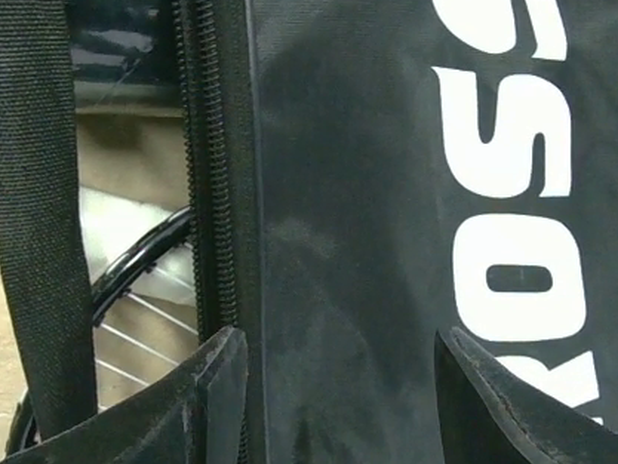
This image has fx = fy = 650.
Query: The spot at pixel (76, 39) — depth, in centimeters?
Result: 14.4 centimeters
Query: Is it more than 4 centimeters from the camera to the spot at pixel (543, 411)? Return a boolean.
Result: true
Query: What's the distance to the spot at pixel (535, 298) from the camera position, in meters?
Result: 0.202 meters
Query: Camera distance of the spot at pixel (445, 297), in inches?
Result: 7.4 inches
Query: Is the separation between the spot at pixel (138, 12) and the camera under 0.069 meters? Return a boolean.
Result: false
